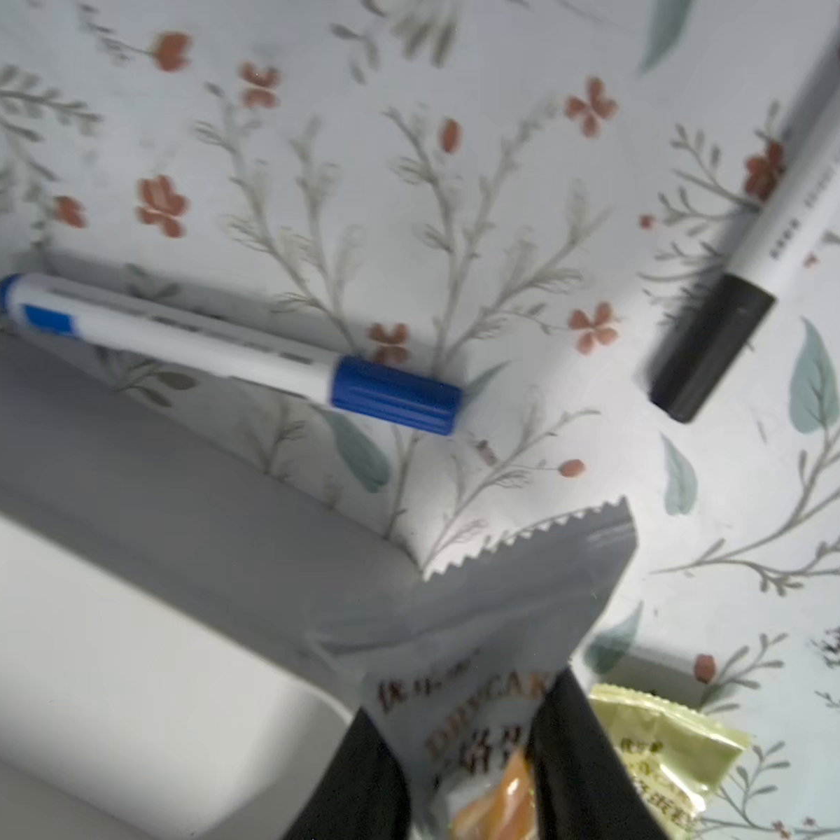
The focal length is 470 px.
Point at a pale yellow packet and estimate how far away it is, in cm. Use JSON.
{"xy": [666, 750], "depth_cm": 15.9}
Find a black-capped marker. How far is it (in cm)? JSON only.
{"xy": [795, 218], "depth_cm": 11.6}
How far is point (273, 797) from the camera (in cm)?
19.6
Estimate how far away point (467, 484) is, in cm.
15.9
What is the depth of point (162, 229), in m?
0.147
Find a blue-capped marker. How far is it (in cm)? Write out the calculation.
Location: (235, 355)
Edges: (221, 376), (234, 326)
Apparent size = √((234 − 221)² + (376 − 326)²) = 52 px
True size ≈ 1.5 cm
Depth = focal length × true size ÷ apparent size = 470 × 1.5 ÷ 52 = 13.6 cm
